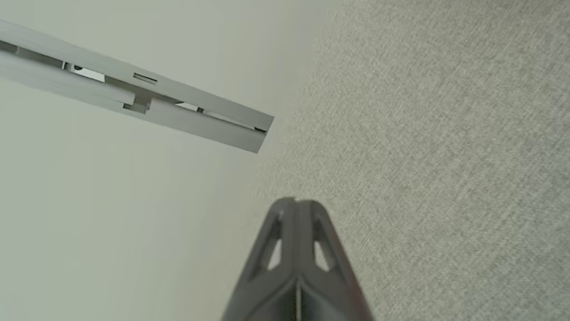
Q: Need depth of the point at x=547, y=36 from the camera. A rough figure will do.
A: 17 cm.
Q: how much further is the point at x=96, y=283 than the point at x=500, y=100 from the cam
A rough figure will do.
A: 68 cm.
Q: How far away from the viewer does the point at x=218, y=108 sit? A rough figure will do.
A: 76 cm.
Q: Quick one: depth of the point at x=46, y=312? A rough figure will do.
A: 87 cm.
Q: What is the distance between the camera and the point at x=124, y=47? A rough figure will do.
A: 69 cm.
Q: Does the gap between the lens and the point at x=35, y=61 exceed 30 cm? (yes/no)
A: Yes.
